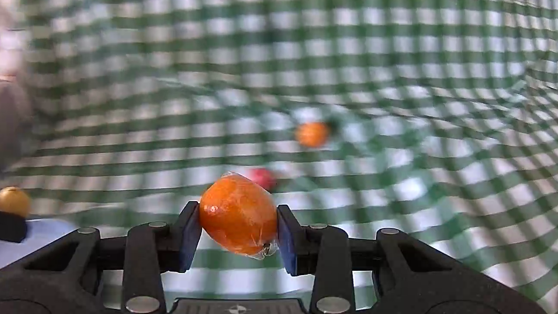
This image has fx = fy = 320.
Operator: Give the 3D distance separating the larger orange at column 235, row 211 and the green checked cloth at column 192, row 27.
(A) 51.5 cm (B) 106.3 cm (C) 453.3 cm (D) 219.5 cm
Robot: (A) 51.5 cm
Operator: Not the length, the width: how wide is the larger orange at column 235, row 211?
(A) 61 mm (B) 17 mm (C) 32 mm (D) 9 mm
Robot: (C) 32 mm
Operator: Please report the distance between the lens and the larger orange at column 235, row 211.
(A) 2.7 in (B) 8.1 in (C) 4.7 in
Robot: (C) 4.7 in
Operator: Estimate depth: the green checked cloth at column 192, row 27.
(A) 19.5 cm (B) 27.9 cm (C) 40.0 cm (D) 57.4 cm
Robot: (D) 57.4 cm
